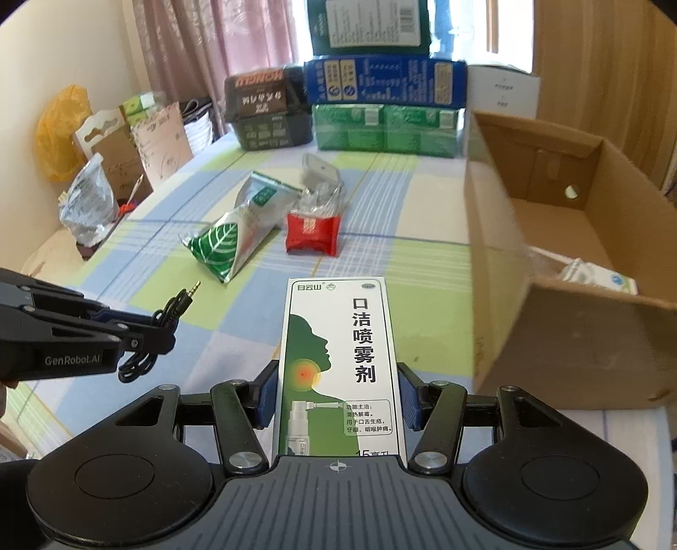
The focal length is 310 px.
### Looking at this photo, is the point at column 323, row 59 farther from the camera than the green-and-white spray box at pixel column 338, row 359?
Yes

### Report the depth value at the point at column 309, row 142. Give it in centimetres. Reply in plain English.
From the viewpoint of this photo, the point at column 309, row 142 is 60.5 centimetres away.

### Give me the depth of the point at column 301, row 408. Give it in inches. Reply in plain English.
Along the camera's viewing axis, the point at column 301, row 408 is 4.6 inches out.

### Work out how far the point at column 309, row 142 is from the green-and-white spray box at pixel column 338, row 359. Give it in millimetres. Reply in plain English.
From the point at column 309, row 142 to the green-and-white spray box at pixel column 338, row 359 it is 586 millimetres.

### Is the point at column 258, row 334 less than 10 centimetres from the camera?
No

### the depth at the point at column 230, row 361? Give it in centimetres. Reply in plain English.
The distance between the lens and the point at column 230, row 361 is 26.3 centimetres.

